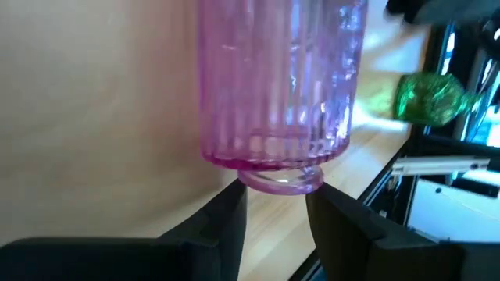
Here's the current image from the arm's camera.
Q1. Which way is the green vase located at (431,98) from the gripper, left or right? Reply in plain English.
A1. right

Q2. In the tool frame, what's the up/down move from the current aim to the ribbed pink vase located at (282,108)? Reply in plain English.
A2. 36 mm up.

Q3. In the end effector frame, what up/down move lines me up with the green vase located at (431,98)? Reply in plain English.
A3. Moving 2 mm up aligns it.

